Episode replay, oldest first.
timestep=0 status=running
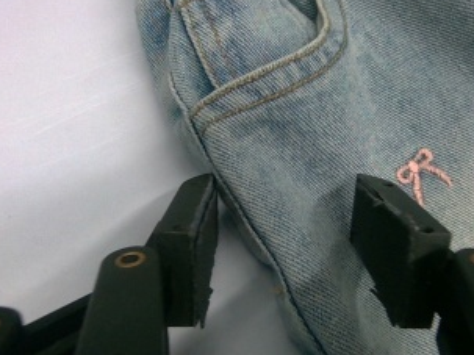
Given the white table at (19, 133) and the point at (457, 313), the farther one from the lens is the white table at (19, 133).
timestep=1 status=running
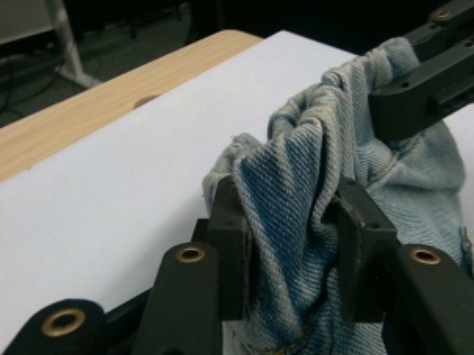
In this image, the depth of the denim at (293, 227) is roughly 88 millimeters.
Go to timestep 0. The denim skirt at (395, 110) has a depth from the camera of 107 millimeters.
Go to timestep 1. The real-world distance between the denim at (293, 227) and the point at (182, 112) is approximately 276 millimeters.
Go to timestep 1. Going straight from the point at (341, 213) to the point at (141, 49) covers 2063 millimeters.
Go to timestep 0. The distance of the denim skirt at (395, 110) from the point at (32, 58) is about 138 millimeters.
